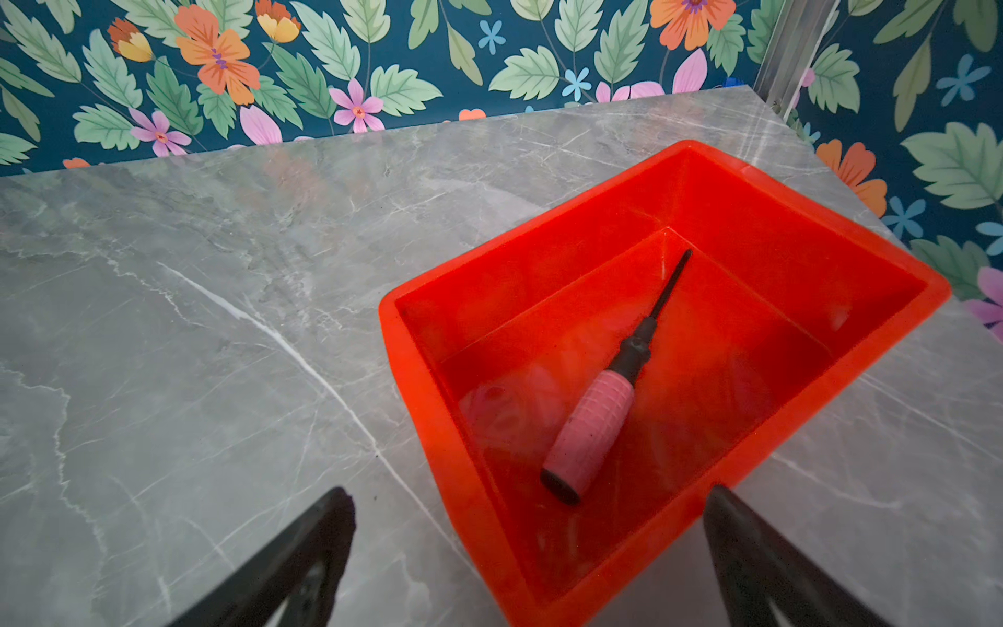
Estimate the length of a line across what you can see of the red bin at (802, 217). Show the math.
Physical size ≈ 12.6 cm
Edge pixels: (525, 224), (747, 474)
Apparent size = √((747 − 525)² + (474 − 224)²) = 334 px
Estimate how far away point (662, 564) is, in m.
0.14
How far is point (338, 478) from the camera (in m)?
0.17
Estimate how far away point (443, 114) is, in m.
0.41
